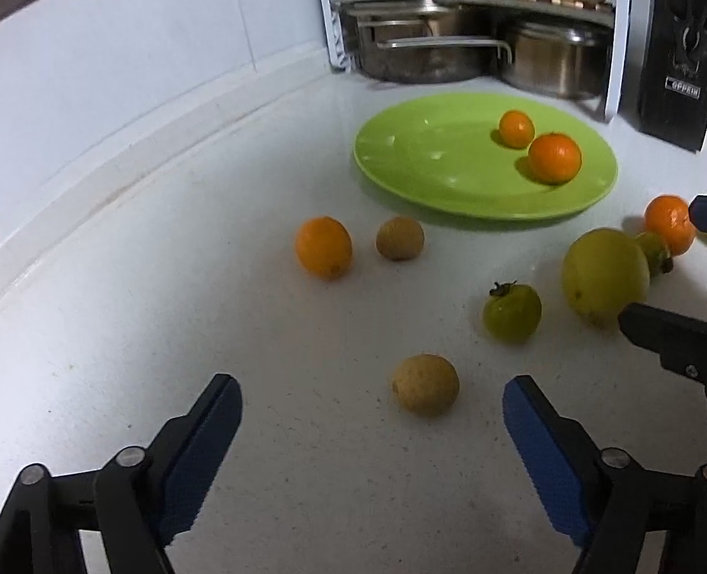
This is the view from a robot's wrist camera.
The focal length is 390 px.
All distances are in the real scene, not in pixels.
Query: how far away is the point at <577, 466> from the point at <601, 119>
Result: About 0.429 metres, straight-line.
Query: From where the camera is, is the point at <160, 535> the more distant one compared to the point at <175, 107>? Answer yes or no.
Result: No.
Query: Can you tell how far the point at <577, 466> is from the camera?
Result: I'd estimate 0.064 metres.
